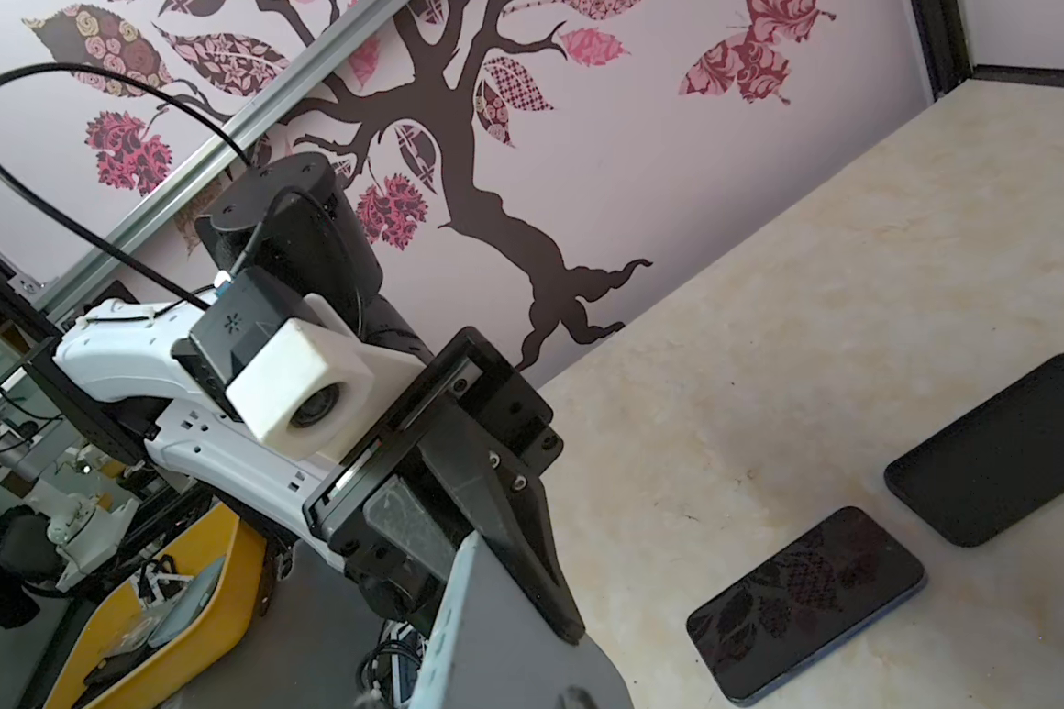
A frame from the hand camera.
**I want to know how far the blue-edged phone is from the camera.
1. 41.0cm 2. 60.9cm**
1.

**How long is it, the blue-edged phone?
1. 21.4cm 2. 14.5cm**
2.

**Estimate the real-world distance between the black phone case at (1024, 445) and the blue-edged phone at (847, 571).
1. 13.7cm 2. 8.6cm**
1.

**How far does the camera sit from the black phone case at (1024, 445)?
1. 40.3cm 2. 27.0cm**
1.

